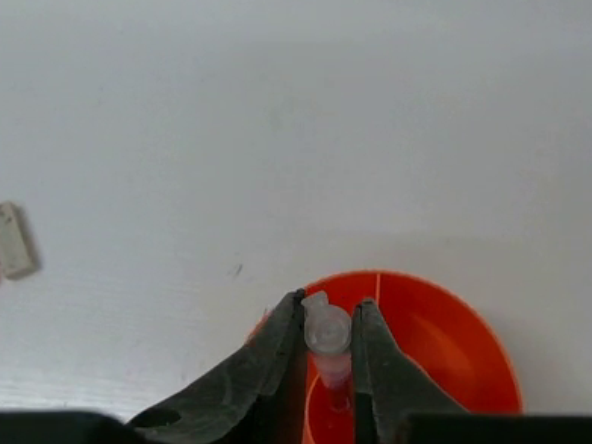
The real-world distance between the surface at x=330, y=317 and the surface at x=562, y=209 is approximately 33.5 cm.
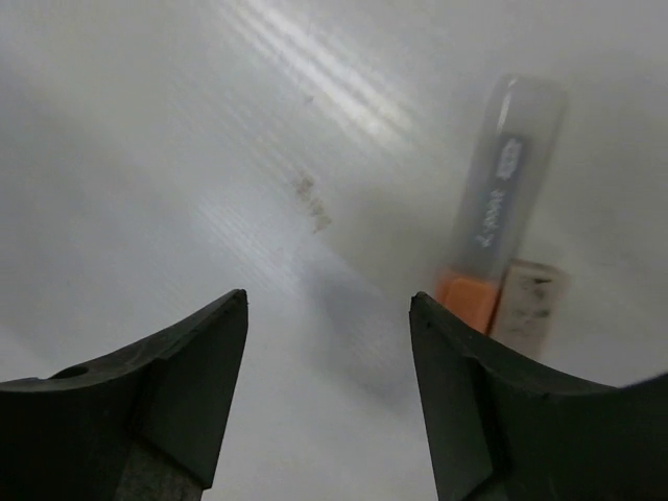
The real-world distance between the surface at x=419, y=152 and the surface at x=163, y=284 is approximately 14.2 cm.
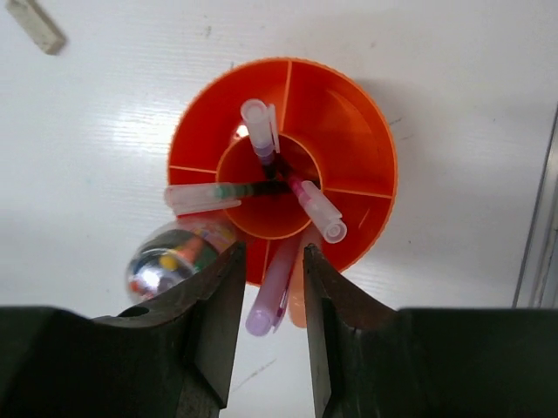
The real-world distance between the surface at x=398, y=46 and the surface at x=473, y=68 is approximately 6.2 cm.
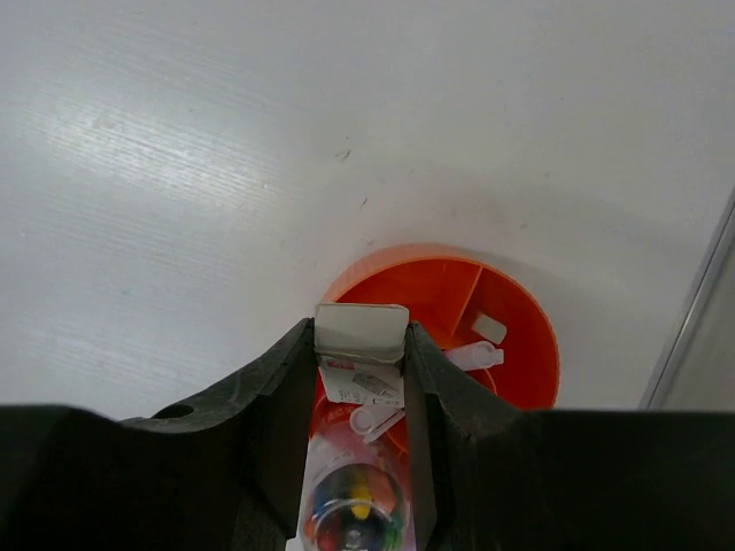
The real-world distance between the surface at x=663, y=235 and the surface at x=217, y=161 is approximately 33.9 cm.
